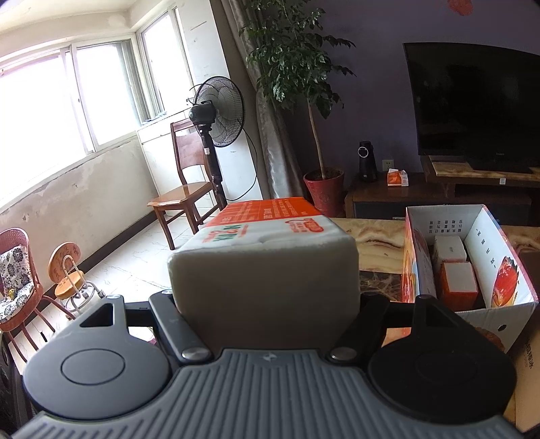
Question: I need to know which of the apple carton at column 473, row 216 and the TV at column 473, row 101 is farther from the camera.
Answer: The TV.

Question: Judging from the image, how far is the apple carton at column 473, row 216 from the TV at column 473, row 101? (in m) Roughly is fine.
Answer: About 1.0 m.

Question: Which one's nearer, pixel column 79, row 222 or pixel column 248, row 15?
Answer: Pixel column 248, row 15.

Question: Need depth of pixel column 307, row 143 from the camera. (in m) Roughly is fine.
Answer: About 1.7 m.

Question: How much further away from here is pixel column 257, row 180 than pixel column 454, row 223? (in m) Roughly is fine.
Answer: About 1.2 m.

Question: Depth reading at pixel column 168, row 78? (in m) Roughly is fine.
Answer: About 2.2 m.

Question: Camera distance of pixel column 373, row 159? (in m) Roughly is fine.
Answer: About 1.5 m.

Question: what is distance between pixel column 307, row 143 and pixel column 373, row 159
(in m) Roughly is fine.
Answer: About 0.5 m.

